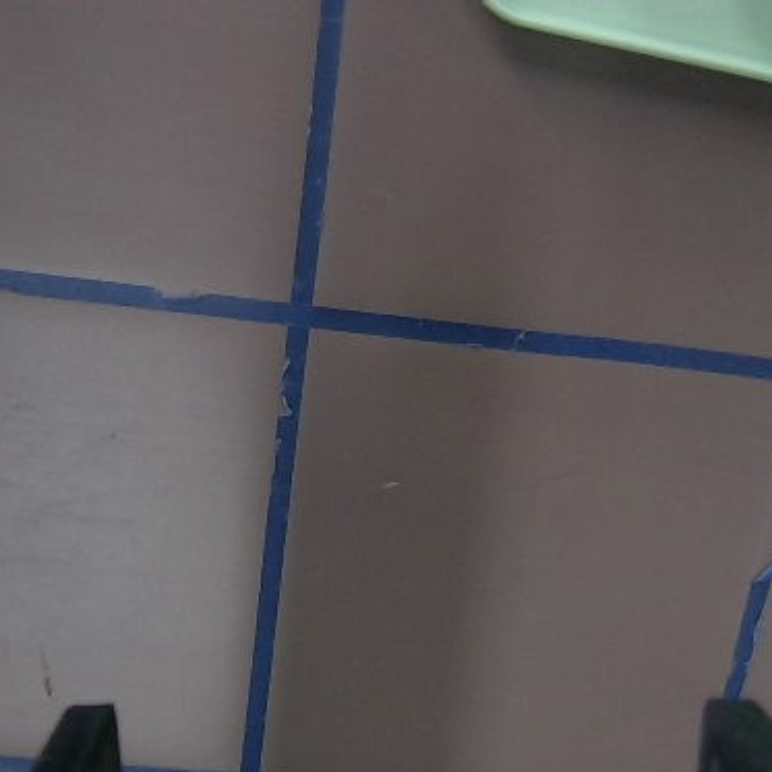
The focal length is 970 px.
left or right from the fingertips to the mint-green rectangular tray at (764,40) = right
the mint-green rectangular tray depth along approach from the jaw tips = 29.3 centimeters
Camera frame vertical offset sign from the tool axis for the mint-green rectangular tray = up
